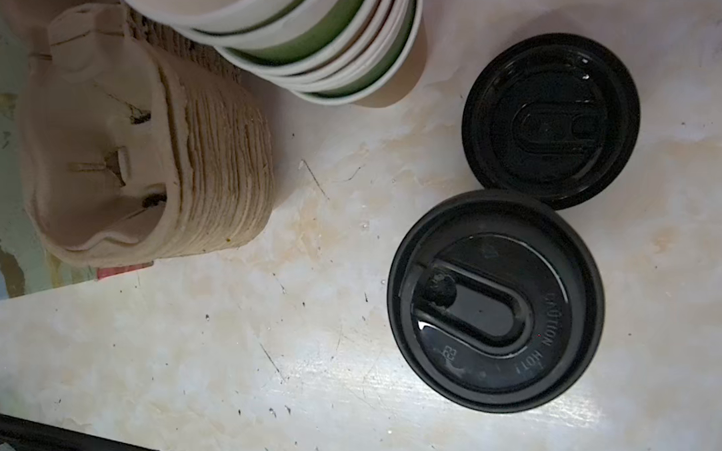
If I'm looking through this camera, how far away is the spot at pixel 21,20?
Around 0.239 meters

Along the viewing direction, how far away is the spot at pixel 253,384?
Around 0.360 meters

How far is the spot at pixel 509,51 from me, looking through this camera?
Around 0.257 meters

